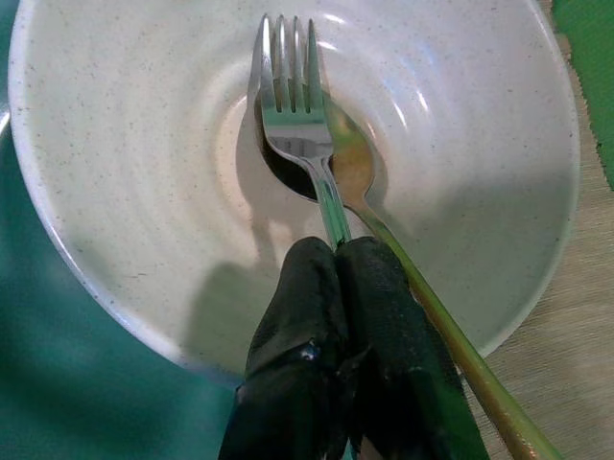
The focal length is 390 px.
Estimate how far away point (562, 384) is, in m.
0.193
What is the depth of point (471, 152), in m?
0.157
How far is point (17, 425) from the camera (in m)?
0.118
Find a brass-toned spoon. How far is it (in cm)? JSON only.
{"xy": [360, 176], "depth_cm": 15.5}
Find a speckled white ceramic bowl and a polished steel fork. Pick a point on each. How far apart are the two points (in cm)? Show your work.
Speckled white ceramic bowl: pixel (124, 124), depth ≈ 11.8 cm
Polished steel fork: pixel (293, 114), depth ≈ 15.1 cm
Gap in the image plane ≈ 5.2 cm
Depth gap = 15.1 - 11.8 = 3.3 cm
Straight-line distance = √(gap in the image plane² + depth gap²) = √(5.2² + 3.3²) = 6.2 cm
